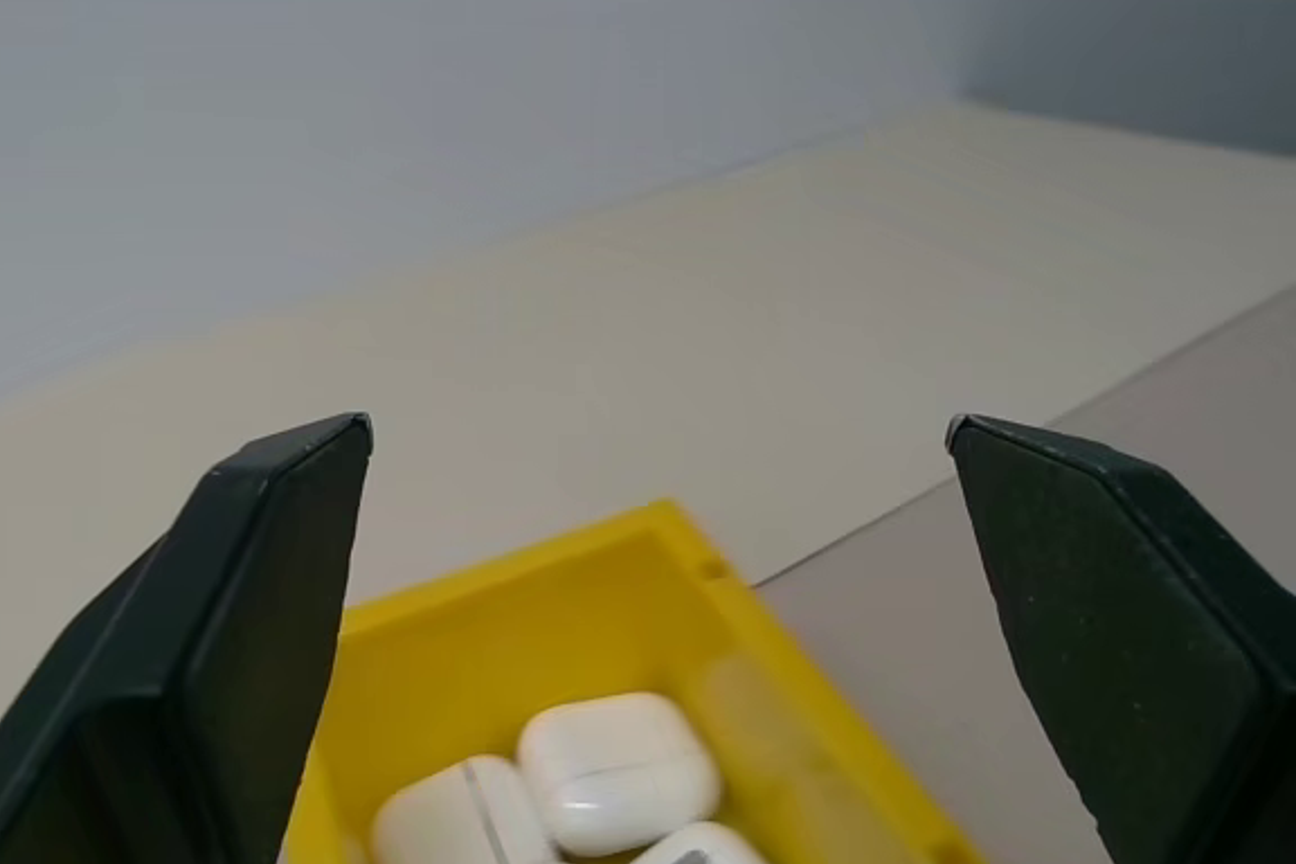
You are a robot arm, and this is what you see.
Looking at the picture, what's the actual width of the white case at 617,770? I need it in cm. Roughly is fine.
It's about 5cm across.
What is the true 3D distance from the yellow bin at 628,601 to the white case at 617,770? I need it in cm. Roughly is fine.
~5cm
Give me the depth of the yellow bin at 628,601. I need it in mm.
It's 252mm away.
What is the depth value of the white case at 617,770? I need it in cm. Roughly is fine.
The white case at 617,770 sits about 24cm away.
